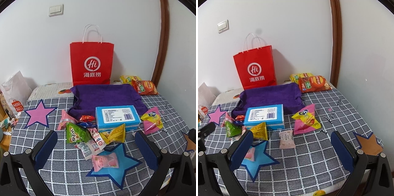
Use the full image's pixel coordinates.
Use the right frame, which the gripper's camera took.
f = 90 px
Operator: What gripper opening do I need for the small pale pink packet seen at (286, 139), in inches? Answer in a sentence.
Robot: Side to side, the width of the small pale pink packet seen at (286, 139) is about 1.8 in.
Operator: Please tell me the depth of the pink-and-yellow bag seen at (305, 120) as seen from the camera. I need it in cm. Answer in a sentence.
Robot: From where the picture was taken, the pink-and-yellow bag seen at (305, 120) is about 33.3 cm away.
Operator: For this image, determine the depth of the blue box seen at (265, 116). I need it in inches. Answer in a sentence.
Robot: The blue box seen at (265, 116) lies at roughly 13.5 in from the camera.
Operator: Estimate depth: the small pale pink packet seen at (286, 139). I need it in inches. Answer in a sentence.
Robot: The distance from the camera to the small pale pink packet seen at (286, 139) is 12.5 in.
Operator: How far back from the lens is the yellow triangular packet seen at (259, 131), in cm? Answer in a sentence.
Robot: The yellow triangular packet seen at (259, 131) lies at roughly 30.6 cm from the camera.
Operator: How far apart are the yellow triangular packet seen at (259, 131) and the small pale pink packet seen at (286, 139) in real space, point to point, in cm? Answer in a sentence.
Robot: The vector from the yellow triangular packet seen at (259, 131) to the small pale pink packet seen at (286, 139) has a length of 9.8 cm.
